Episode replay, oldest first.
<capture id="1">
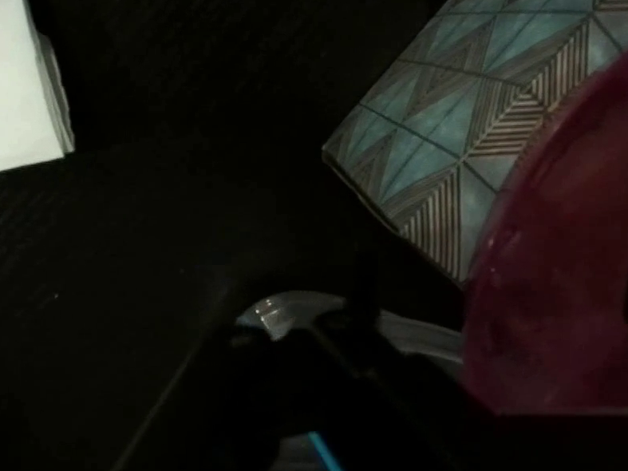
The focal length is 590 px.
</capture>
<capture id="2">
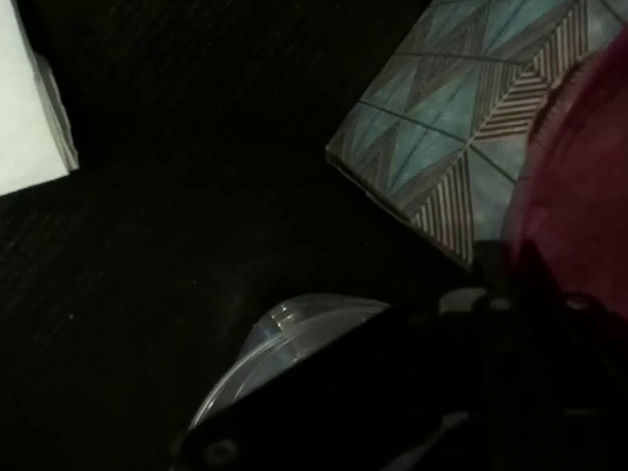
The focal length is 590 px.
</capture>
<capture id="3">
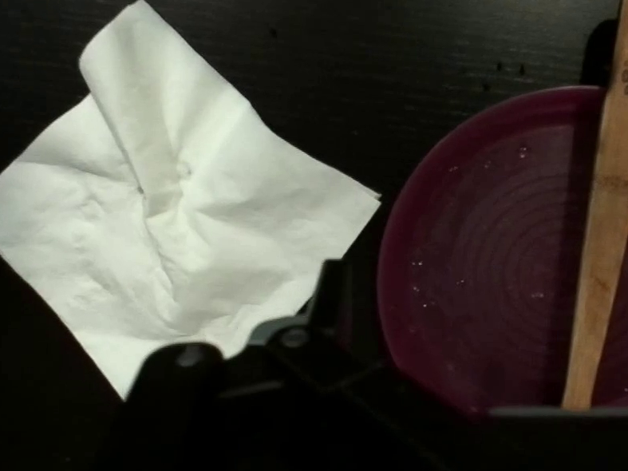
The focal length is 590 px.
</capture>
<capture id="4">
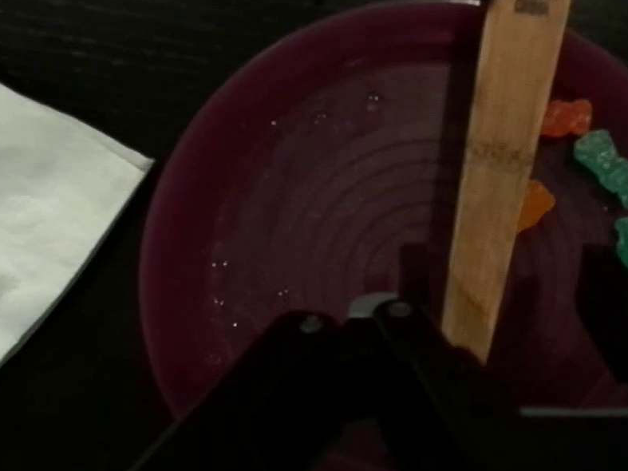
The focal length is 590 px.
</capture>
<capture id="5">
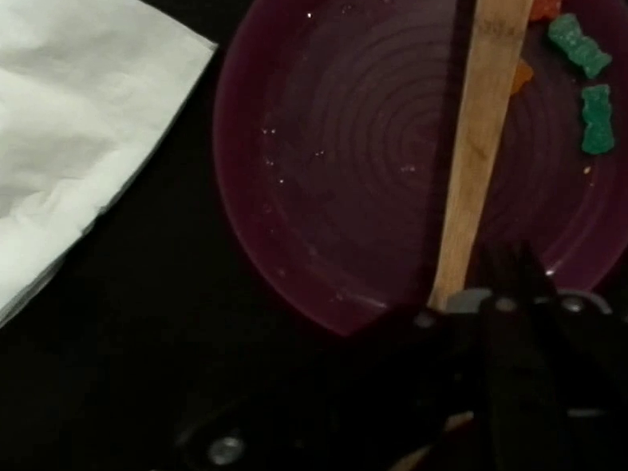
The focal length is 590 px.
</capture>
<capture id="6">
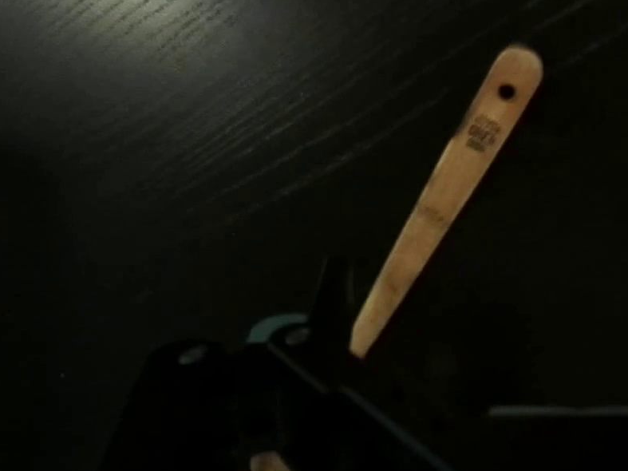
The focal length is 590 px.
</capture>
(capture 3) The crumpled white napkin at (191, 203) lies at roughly 30cm from the camera.
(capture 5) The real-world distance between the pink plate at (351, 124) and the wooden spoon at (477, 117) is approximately 6cm.
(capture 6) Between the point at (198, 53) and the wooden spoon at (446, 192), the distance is 14cm.
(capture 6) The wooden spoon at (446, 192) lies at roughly 27cm from the camera.
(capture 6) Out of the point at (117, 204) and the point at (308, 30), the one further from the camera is the point at (117, 204).
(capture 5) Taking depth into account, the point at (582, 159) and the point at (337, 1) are 13cm apart.
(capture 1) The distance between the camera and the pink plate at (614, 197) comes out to 17cm.
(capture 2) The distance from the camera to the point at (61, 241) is 28cm.
